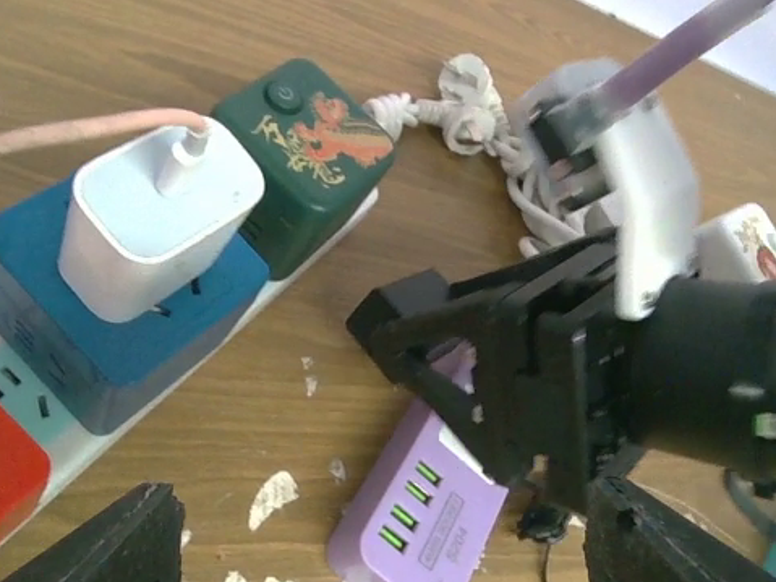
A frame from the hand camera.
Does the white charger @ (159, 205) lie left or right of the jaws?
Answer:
left
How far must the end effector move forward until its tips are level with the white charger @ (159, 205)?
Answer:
64 mm
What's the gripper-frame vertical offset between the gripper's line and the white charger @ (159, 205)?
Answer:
29 mm up
